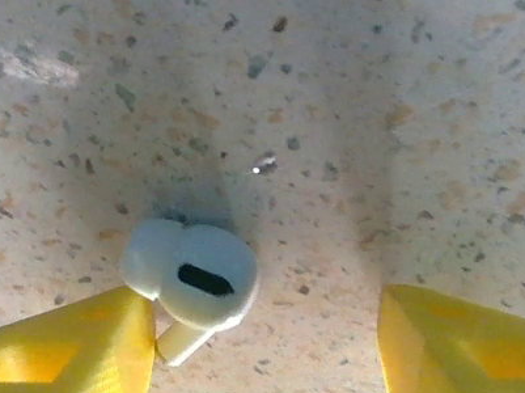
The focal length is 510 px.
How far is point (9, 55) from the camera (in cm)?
7.2
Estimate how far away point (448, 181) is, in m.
0.079
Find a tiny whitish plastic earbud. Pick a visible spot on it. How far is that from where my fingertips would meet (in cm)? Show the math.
Where the fingertips would meet: pixel (266, 311), depth ≈ 9.3 cm
Tiny whitish plastic earbud: pixel (191, 275), depth ≈ 8.0 cm
Forward = object depth - fingertip depth = 8.0 - 9.3 = -1.3 cm
Right of the fingertips ≈ -1.2 cm
Down from the fingertips ≈ -1.0 cm
Total distance = √(forward² + right² + down²) = √((-1.3)² + (-1.2)² + (-1.0)²) = 2.0 cm
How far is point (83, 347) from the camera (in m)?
0.068
